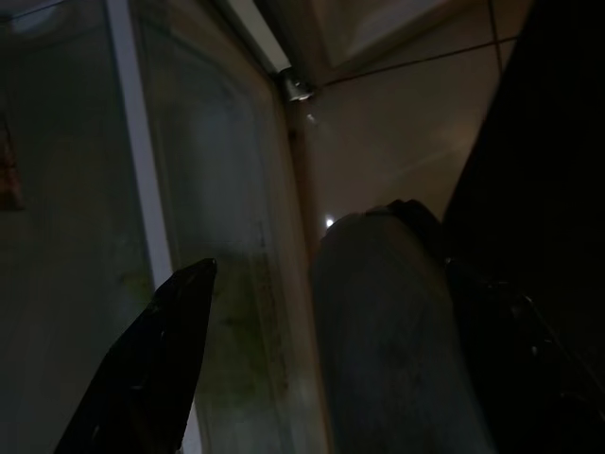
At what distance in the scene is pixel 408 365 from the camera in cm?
11.3

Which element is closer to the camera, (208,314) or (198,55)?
(208,314)

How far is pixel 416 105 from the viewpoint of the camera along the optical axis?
498 mm

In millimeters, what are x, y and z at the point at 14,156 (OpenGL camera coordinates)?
(-171, 40, -227)

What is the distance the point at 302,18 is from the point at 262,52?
8.9 cm

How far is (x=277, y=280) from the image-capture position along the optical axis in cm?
43.5

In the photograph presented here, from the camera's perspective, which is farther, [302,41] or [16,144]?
[302,41]

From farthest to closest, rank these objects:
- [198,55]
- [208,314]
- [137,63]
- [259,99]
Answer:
1. [259,99]
2. [198,55]
3. [137,63]
4. [208,314]

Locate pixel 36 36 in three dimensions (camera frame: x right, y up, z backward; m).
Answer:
(-0.170, 0.119, -0.244)

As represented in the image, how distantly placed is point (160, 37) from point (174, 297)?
0.224 meters

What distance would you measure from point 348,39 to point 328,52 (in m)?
0.034

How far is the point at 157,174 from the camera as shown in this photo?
8.68 inches

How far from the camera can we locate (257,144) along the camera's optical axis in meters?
0.439

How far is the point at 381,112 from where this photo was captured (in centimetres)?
50.6

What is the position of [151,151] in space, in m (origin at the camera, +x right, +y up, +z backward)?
(-0.088, 0.042, -0.220)

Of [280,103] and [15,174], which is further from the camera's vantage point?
[280,103]

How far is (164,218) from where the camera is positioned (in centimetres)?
21.8

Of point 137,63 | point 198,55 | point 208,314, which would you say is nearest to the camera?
point 208,314

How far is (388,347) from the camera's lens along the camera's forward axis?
121 mm

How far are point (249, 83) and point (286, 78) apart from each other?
0.077m

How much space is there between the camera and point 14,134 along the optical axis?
0.230m

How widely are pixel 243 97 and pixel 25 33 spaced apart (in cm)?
21.0

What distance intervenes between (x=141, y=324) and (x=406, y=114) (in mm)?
479
